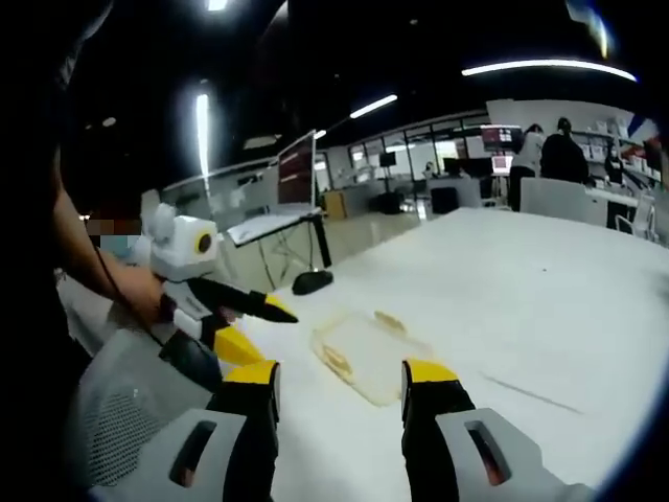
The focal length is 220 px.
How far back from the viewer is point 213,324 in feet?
0.551

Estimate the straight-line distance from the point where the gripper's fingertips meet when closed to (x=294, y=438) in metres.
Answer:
0.154

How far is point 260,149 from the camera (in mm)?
4638

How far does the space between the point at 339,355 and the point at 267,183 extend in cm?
521.5

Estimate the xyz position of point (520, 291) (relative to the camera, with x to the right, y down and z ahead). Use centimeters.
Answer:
(33.8, 6.3, 30.6)

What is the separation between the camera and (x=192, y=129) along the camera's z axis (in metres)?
2.796

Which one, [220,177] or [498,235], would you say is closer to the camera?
[498,235]

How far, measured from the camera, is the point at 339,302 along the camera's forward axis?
1.404 feet

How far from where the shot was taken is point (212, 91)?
2.051m

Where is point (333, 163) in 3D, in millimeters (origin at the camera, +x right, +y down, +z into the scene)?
(-93, -2313, 5141)

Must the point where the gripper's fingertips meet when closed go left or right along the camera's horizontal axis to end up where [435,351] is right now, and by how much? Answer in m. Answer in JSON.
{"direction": "right", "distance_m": 0.117}

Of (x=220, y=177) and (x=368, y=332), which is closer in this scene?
(x=368, y=332)

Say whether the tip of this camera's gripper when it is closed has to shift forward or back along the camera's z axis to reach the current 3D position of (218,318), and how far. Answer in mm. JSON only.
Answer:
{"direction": "forward", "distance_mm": 51}

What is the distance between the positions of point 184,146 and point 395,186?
4648mm

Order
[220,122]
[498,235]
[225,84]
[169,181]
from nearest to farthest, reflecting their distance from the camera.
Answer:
[498,235], [225,84], [220,122], [169,181]

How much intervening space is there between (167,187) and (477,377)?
6.060m

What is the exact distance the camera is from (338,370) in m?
0.255

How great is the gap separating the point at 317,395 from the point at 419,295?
0.849ft

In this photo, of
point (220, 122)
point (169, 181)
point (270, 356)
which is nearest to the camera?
point (270, 356)

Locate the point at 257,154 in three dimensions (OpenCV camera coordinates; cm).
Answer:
(-192.1, -247.8, 468.1)

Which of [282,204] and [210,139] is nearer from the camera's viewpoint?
[282,204]

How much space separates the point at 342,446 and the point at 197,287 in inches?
9.14

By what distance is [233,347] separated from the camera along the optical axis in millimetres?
163

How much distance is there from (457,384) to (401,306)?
310 millimetres

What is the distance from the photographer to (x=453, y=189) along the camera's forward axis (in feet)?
11.599

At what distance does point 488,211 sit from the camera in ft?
2.867

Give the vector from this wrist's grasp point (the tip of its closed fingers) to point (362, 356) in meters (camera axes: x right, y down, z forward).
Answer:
(0.022, 0.079, 0.154)
